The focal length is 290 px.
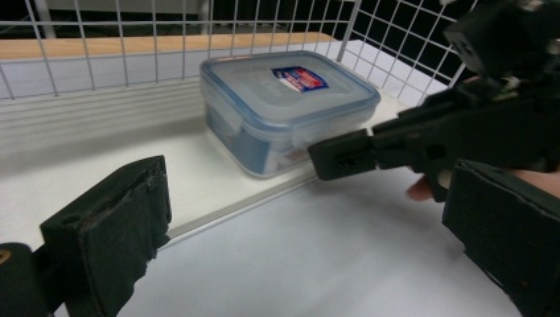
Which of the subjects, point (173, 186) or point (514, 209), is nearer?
point (514, 209)

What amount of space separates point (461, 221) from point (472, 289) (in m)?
0.144

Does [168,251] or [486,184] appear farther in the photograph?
[168,251]

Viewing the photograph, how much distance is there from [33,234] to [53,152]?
0.200 feet

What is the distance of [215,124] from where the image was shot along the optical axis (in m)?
0.209

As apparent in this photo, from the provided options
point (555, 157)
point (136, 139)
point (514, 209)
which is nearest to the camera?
point (514, 209)

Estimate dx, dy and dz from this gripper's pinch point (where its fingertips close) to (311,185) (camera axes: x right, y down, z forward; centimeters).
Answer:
(1.5, 1.5, 11.5)

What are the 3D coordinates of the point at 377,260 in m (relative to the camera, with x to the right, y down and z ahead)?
(0.065, 0.068, 0.188)

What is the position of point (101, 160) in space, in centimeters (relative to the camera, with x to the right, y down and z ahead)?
(-11.4, 0.2, 18.2)

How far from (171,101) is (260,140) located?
118 millimetres

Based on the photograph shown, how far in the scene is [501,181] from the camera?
7.2 centimetres

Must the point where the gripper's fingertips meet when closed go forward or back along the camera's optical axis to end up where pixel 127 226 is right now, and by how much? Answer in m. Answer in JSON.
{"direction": "back", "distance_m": 0.044}

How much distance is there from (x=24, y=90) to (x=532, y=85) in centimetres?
31.9

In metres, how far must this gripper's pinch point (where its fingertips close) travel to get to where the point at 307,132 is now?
0.079

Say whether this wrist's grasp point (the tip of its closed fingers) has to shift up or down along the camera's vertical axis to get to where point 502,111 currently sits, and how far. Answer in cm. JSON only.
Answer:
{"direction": "up", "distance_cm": 2.8}

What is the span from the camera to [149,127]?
21.7 cm

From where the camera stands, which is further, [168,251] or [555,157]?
[168,251]

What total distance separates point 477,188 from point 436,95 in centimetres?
12.1

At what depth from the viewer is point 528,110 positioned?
124mm

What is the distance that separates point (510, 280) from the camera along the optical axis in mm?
69

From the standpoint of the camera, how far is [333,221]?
0.206 meters

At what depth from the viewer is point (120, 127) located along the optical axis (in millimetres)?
210

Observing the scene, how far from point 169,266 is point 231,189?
58 mm

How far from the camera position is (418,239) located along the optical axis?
0.687 feet

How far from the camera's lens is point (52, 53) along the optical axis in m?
0.300

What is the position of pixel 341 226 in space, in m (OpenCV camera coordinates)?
(0.045, 0.049, 0.203)

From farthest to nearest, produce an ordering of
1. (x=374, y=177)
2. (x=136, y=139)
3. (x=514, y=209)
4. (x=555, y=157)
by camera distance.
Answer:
(x=374, y=177) > (x=136, y=139) > (x=555, y=157) > (x=514, y=209)
